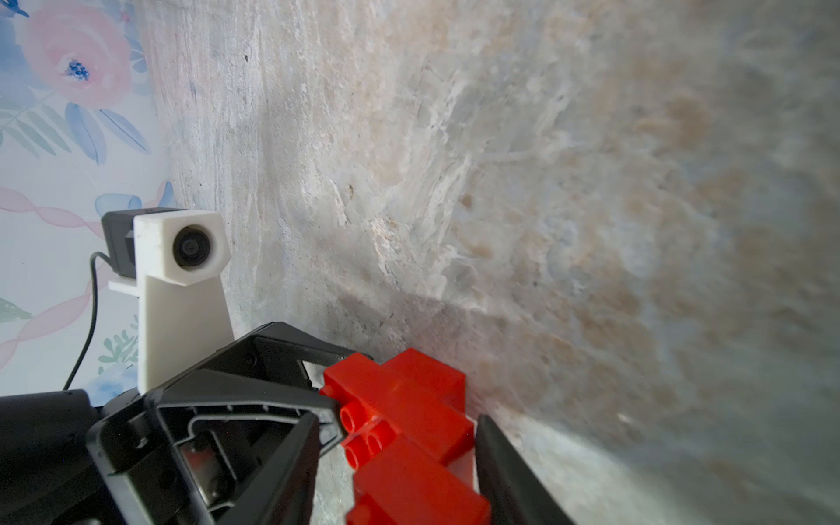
- whats the distance gripper tips -> the stepped red assembly
Give it in inches.
- 0.3 inches
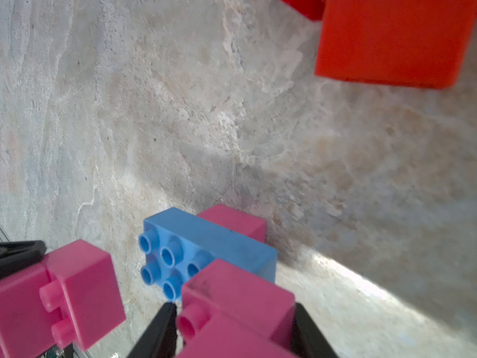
- whats the distance gripper tips -> the small pink brick at (228, 218)
Give it in inches.
- 1.7 inches
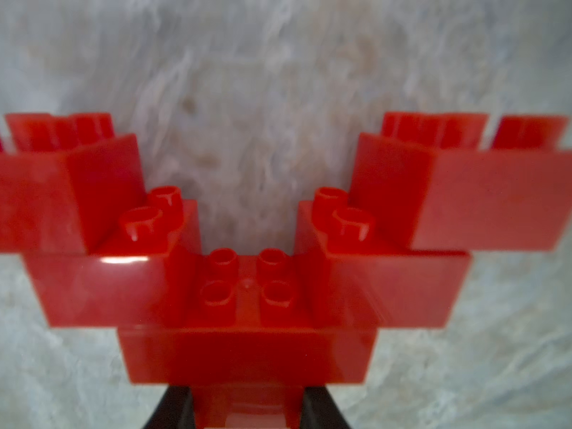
- whats the distance gripper tips -> the red lego at (247, 328)
Give it in inches.
- 1.7 inches
